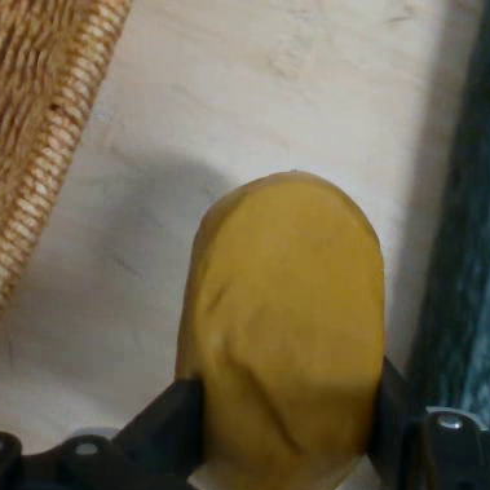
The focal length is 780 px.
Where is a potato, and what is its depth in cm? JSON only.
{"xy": [287, 349], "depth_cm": 17.3}
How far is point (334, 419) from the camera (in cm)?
17.3
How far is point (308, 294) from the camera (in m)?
0.175
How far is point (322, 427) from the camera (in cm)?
17.3
